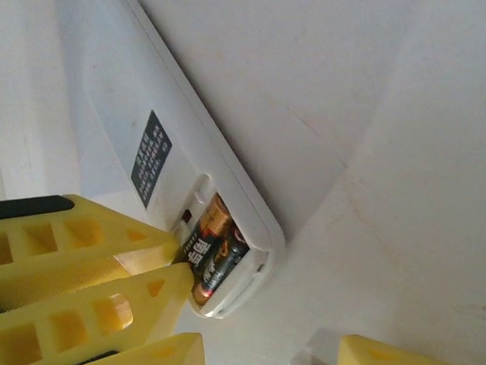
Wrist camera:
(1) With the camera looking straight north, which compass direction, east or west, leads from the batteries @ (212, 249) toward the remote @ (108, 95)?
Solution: west
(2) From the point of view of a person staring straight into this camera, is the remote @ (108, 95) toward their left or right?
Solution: right
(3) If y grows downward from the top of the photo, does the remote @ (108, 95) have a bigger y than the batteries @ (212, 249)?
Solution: no
